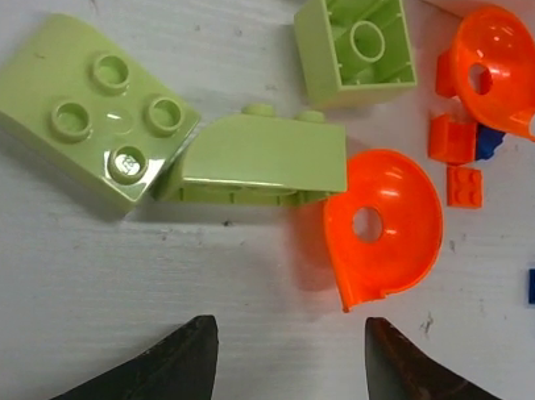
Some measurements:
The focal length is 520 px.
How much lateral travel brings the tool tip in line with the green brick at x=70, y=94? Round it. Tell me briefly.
It's 5 cm to the left.
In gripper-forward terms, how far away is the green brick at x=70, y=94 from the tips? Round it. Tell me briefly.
Approximately 3 cm.
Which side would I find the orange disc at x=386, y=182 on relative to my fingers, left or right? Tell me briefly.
That's right.
